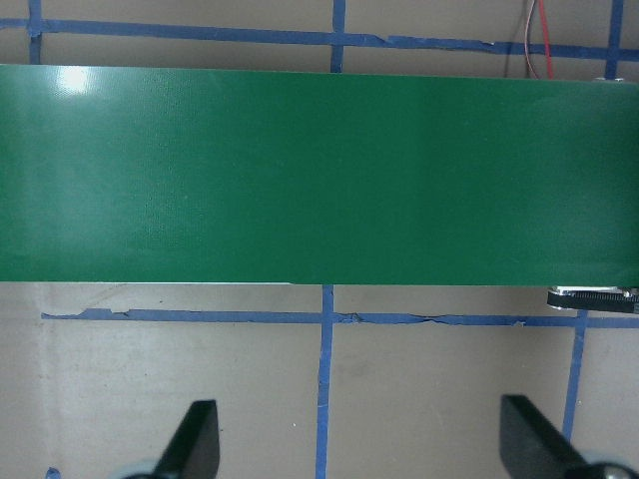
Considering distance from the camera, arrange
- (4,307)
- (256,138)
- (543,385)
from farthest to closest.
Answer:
(543,385) → (4,307) → (256,138)

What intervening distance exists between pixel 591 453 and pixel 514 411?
0.422 meters

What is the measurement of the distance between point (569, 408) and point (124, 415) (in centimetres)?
42.4

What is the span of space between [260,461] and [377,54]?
0.385 m

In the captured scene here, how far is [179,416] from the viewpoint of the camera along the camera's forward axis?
0.431 m

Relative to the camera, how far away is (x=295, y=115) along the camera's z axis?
12.80 inches

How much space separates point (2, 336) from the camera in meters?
0.410

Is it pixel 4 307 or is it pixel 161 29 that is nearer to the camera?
pixel 161 29

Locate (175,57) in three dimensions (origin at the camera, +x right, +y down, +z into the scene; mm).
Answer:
(-119, -149, 378)

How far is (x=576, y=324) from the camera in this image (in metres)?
0.436

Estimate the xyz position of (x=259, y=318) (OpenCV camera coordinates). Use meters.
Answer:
(-0.056, 0.072, 0.419)

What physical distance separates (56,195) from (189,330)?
0.161m

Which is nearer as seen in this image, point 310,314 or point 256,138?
point 256,138

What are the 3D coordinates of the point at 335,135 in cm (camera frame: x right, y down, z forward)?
(1.0, -7.4, 32.9)

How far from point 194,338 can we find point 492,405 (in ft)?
0.949

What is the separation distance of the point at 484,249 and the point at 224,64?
255 mm

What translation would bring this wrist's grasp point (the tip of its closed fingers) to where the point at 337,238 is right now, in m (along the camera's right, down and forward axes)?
(0.000, -0.059, 0.179)

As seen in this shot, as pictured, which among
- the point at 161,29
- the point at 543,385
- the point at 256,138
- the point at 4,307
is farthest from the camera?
the point at 543,385

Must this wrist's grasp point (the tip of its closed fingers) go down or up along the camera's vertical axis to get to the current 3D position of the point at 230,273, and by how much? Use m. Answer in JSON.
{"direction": "up", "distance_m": 0.033}

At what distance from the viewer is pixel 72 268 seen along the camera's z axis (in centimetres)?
33.3

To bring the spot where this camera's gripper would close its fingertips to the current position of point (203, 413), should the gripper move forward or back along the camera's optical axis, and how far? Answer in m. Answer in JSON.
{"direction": "back", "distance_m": 0.027}

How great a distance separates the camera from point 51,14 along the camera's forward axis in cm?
36.8

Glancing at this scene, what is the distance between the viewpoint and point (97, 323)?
1.354 feet

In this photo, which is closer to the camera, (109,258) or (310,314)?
(109,258)

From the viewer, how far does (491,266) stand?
347 mm

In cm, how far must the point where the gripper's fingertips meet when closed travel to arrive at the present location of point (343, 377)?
28.2

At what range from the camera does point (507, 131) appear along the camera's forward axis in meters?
0.334
